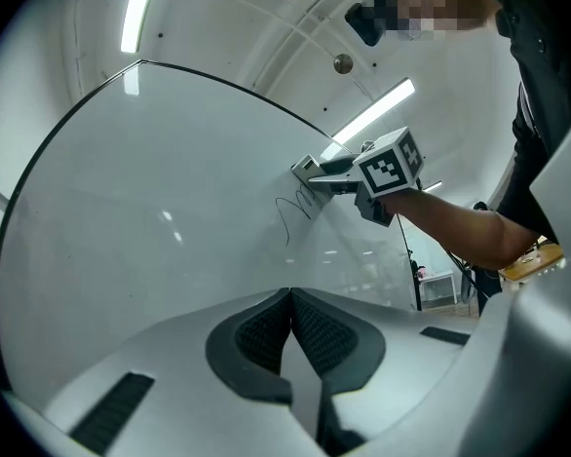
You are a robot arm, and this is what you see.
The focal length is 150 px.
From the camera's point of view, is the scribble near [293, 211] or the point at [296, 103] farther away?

the point at [296, 103]

